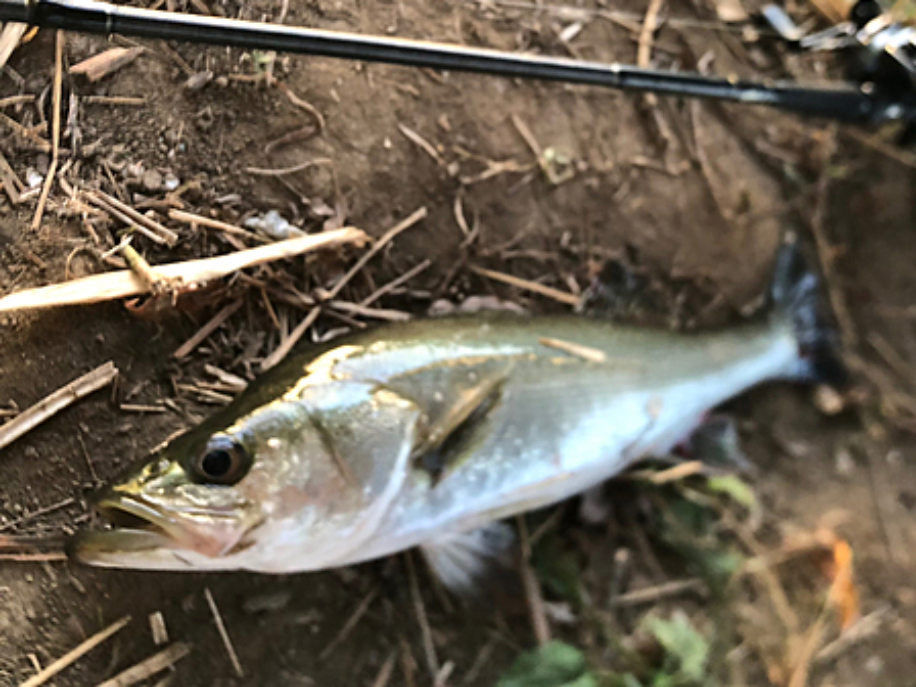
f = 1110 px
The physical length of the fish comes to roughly 33.2 cm.
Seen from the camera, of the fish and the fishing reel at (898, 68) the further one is the fishing reel.
